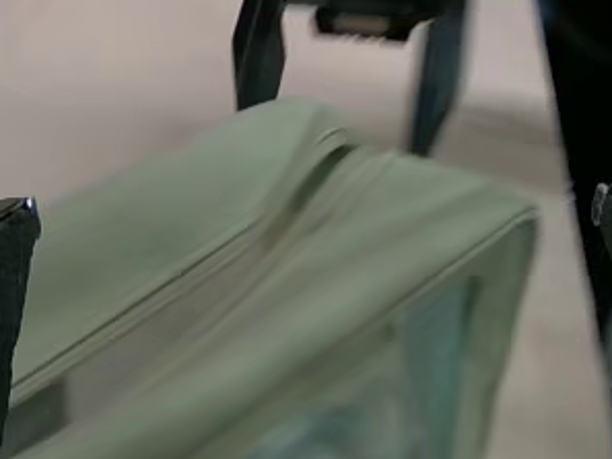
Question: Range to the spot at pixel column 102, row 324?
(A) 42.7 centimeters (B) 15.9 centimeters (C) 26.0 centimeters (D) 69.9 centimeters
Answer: (B)

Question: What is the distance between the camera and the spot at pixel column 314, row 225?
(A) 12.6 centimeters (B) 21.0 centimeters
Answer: (B)

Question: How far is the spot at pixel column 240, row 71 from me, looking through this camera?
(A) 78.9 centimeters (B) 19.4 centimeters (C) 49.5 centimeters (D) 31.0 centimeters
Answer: (D)

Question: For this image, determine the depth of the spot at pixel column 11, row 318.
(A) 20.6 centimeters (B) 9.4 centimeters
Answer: (B)

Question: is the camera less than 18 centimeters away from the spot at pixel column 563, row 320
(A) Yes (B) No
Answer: (B)

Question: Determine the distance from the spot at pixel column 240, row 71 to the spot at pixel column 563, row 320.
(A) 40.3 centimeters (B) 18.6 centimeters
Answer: (B)

